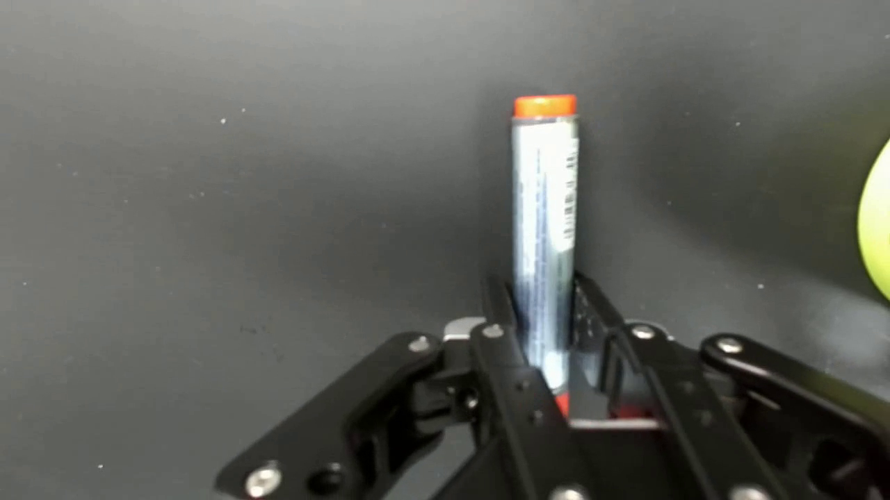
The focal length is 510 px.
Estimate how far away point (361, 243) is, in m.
0.17
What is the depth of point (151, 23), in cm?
15.6
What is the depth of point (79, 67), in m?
0.16
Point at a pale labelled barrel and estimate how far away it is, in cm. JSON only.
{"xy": [545, 201], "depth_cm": 14.5}
